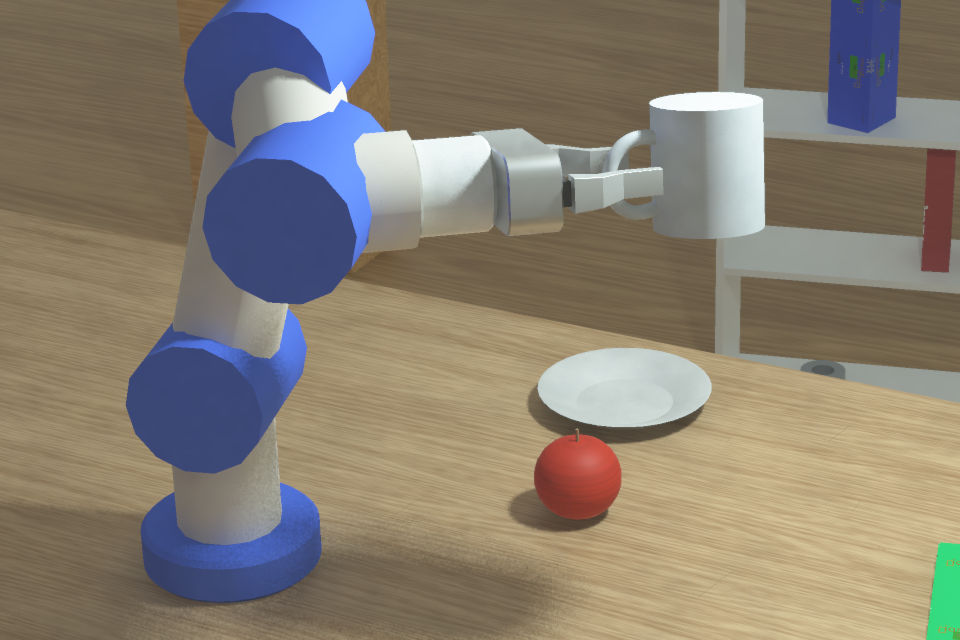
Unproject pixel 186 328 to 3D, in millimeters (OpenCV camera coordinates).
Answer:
(-207, 6, 1792)

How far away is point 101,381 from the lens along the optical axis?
2.18 meters

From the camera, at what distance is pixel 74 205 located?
4.24m

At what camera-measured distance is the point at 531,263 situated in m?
3.98

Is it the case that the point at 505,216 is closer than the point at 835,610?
Yes

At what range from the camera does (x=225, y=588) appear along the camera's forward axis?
184.2cm

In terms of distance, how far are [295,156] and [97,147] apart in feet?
9.70

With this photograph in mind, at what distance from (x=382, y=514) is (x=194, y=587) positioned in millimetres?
181

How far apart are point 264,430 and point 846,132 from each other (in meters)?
1.67

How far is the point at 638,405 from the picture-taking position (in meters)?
2.10

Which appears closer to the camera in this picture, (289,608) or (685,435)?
(289,608)

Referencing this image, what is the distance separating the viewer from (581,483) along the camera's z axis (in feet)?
6.26

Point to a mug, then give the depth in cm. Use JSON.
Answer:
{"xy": [701, 165], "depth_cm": 166.7}

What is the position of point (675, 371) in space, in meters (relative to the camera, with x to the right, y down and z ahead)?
(0.165, 0.043, 2.139)

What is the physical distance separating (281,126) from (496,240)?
7.996ft

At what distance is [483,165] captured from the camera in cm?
164.3

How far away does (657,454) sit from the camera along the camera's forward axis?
2035mm
